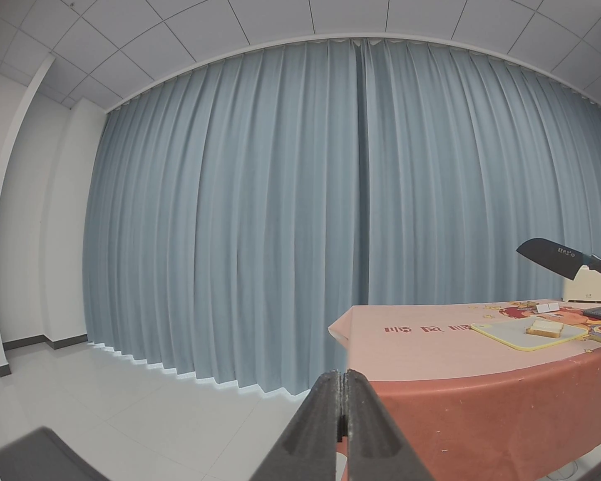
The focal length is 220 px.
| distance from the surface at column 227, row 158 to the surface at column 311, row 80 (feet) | 2.9 |
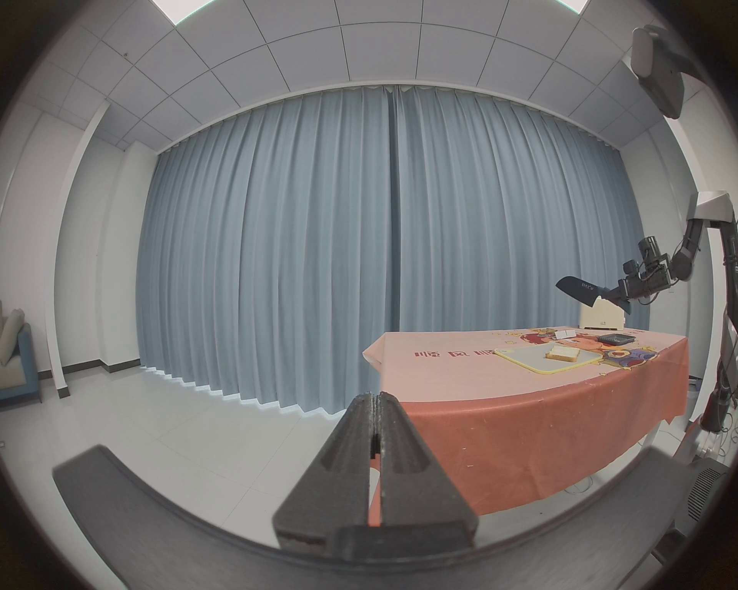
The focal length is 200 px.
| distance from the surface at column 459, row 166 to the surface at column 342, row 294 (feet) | 4.3 |
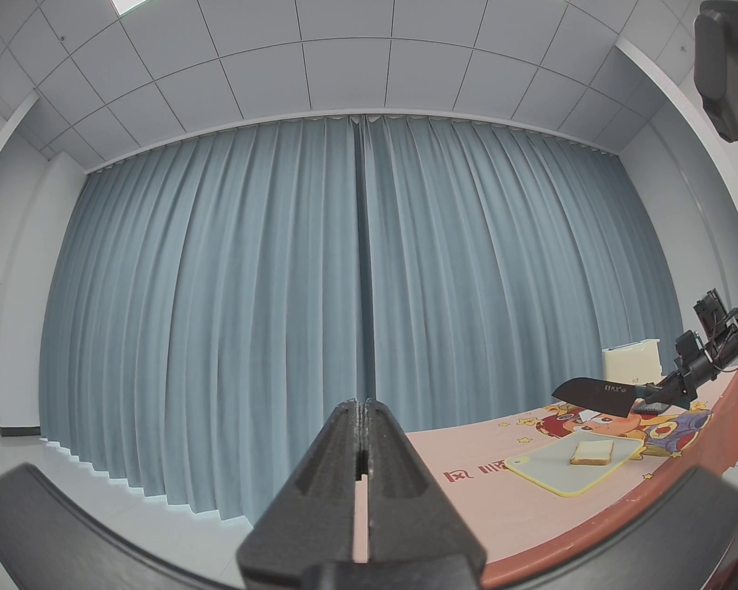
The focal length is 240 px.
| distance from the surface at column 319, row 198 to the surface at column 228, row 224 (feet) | 2.1 |
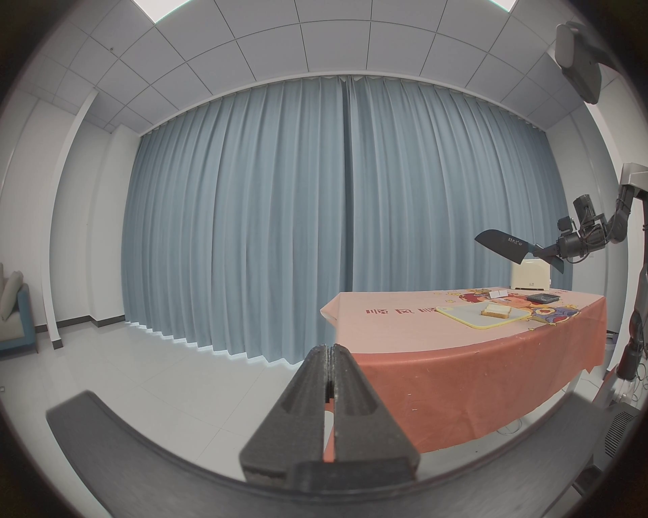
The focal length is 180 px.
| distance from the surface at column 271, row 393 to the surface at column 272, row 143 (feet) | 6.6 |
